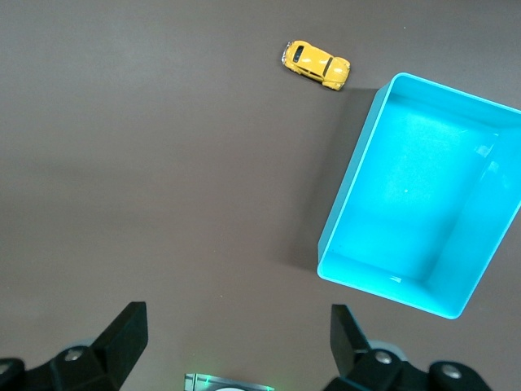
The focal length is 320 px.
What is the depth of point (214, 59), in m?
0.528
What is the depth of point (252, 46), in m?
0.520
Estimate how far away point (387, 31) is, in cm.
50.1
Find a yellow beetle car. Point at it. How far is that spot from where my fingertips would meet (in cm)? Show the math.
Where the fingertips would meet: at (241, 311), depth ≈ 16.4 cm
Yellow beetle car: at (304, 59), depth ≈ 49.5 cm
Ahead = object depth - fingertip depth = 49.5 - 16.4 = 33.1 cm
Right of the fingertips ≈ 7.8 cm
Down from the fingertips ≈ -27.7 cm
Distance = sqrt(ahead^2 + right^2 + down^2) = sqrt(33.1^2 + 7.8^2 + (-27.7)^2) = 43.9 cm
